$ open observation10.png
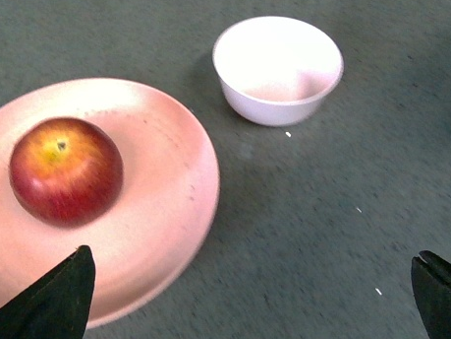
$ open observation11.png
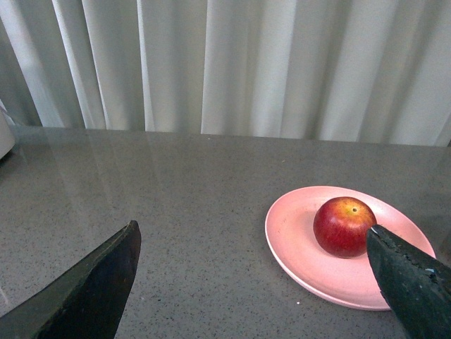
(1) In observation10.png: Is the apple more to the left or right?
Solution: Left.
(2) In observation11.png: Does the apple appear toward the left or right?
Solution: Right.
